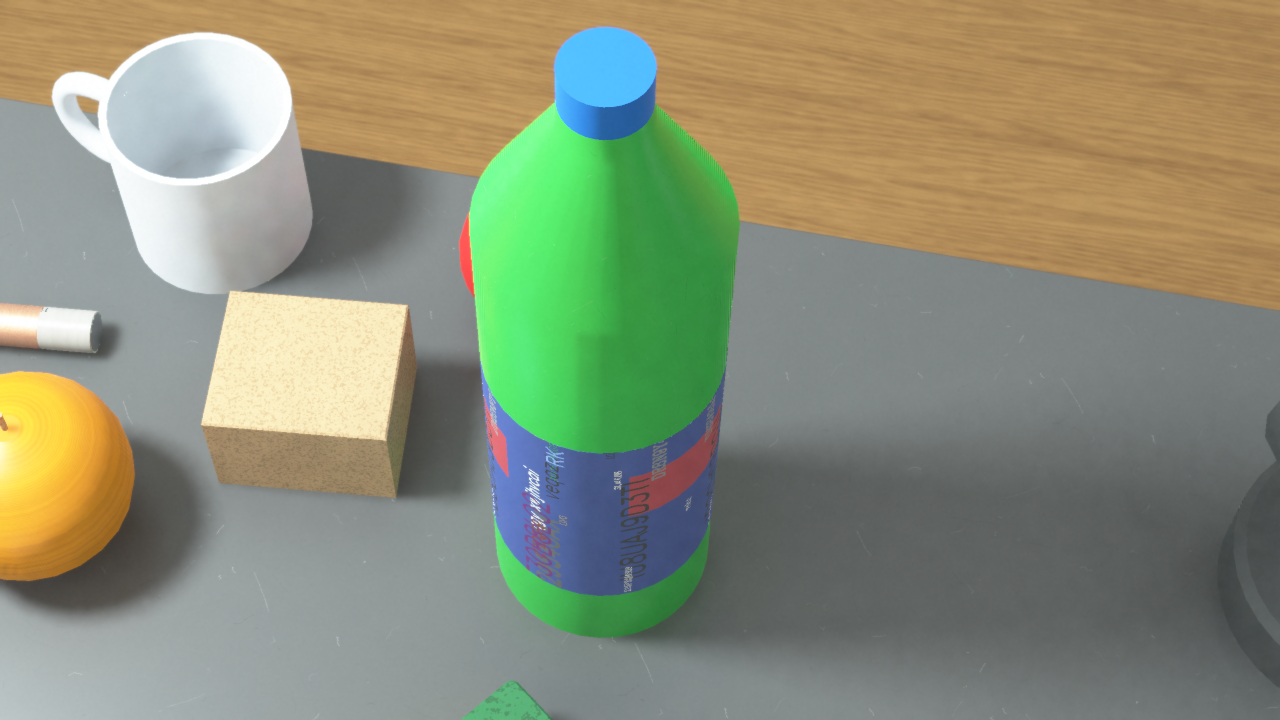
The distance between the lens and the box located at (311, 394) is 34.9 inches.
The estimated depth of the point at (35, 644) from the camera is 34.8 inches.
From the viewpoint of this photo, the bottle located at (603, 344) is 27.4 inches away.
The range from the camera to the mug located at (198, 134) is 39.2 inches.
Out of the point at (310, 207) and the point at (334, 139), closest to the camera is the point at (310, 207).
The point at (573, 514) is at a depth of 31.4 inches.
